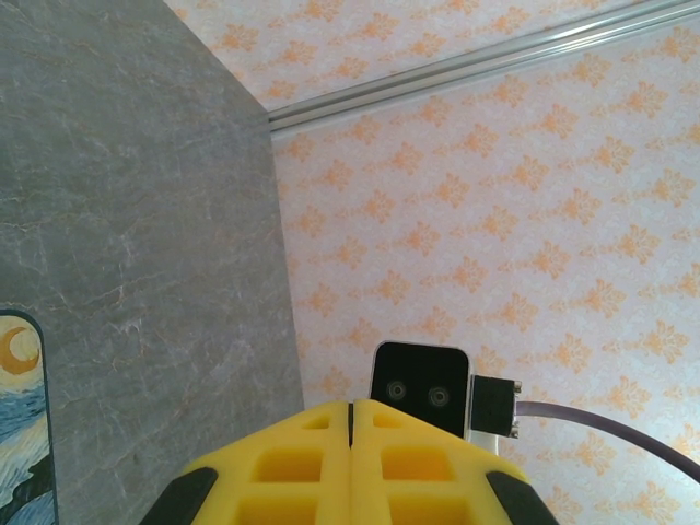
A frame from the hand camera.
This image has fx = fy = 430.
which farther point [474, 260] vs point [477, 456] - point [474, 260]
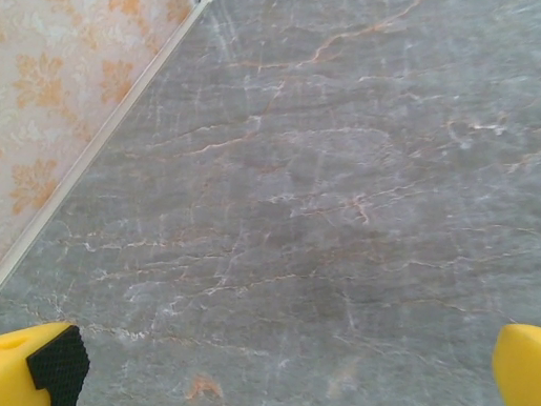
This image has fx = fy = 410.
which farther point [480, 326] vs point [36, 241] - point [36, 241]
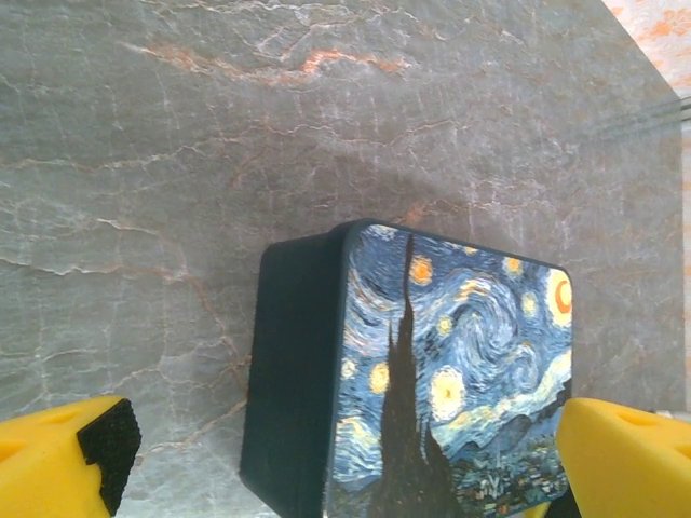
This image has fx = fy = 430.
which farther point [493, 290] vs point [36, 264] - point [493, 290]
